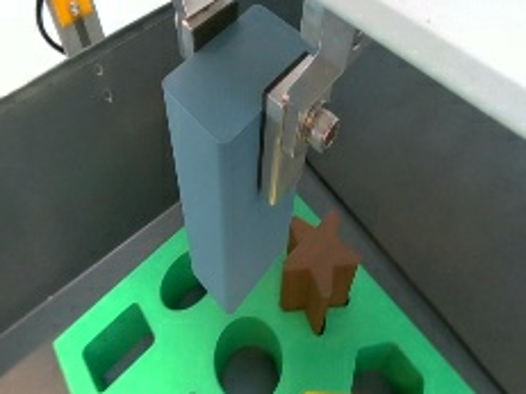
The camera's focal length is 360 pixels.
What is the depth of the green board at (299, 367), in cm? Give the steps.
Physical span ≈ 29.4 cm
Edges: (62, 367), (449, 367)
Span in the image = 449 - 62 = 387 px
Distance = focal length × physical span / span in the image = 360 × 29.4 / 387 = 27.3 cm
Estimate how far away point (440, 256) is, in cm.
31.9
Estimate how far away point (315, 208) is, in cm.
38.8
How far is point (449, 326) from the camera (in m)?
0.316
